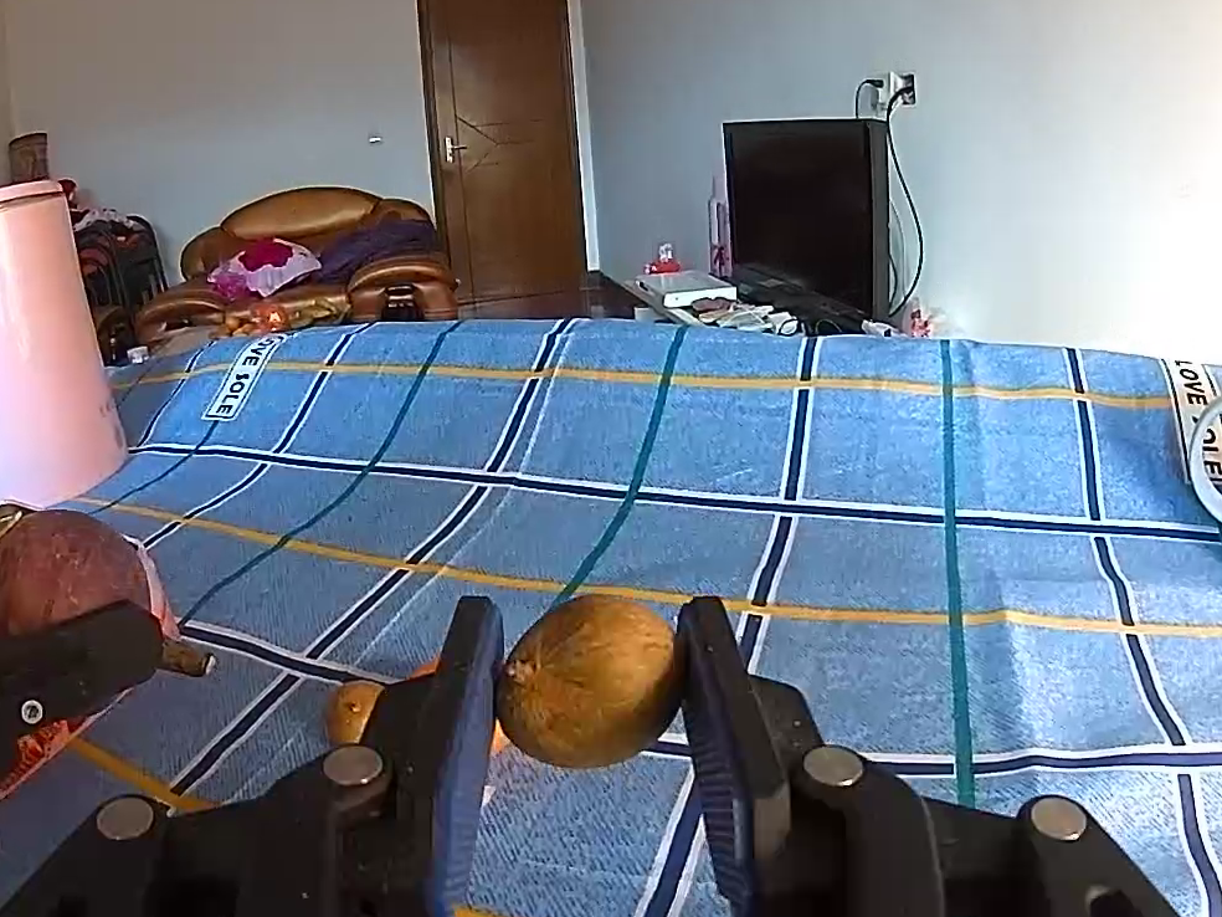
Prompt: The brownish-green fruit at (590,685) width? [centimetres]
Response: Around 2.4 cm

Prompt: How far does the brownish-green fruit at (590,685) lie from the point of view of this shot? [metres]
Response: Around 0.100 m

